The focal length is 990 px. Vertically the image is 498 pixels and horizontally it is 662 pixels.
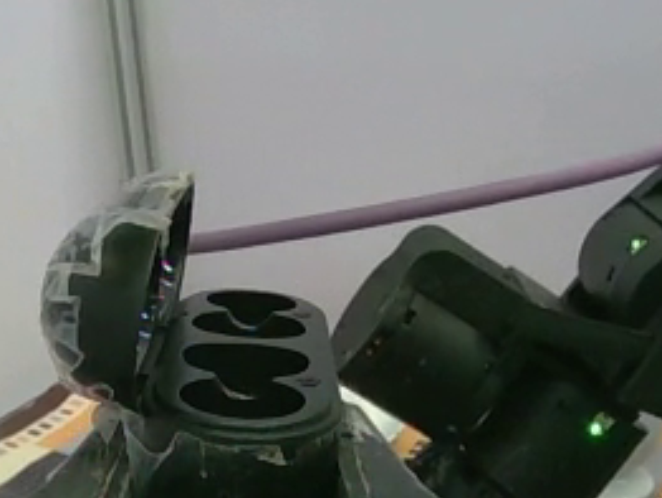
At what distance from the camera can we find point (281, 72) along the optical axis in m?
0.918

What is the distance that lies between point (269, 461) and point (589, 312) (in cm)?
28.2

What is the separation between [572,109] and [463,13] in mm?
117

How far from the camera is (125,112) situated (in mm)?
996

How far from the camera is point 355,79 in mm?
883

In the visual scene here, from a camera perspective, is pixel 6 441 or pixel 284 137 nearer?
pixel 6 441

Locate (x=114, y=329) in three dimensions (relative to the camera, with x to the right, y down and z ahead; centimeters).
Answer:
(-2.4, 0.9, 10.9)

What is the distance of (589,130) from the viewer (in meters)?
0.799

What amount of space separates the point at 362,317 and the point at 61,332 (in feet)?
0.889

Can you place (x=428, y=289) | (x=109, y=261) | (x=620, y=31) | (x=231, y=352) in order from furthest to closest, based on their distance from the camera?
(x=620, y=31) > (x=428, y=289) > (x=231, y=352) > (x=109, y=261)

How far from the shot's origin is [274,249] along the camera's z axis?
3.201ft

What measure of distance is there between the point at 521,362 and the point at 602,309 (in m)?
0.037

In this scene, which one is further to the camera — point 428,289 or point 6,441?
point 6,441

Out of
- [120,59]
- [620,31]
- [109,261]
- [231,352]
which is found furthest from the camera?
[120,59]

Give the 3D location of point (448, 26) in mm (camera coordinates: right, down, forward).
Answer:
(94, -181, 831)

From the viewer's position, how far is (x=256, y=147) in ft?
3.135

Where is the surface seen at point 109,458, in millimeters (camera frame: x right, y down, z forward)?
(-27, 26, 117)

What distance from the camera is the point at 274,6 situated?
0.903 m

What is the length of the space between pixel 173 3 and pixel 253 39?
97 millimetres

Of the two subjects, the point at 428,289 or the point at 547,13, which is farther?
the point at 547,13

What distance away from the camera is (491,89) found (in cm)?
82.8

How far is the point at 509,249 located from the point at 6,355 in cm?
46.3

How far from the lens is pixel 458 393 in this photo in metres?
0.361
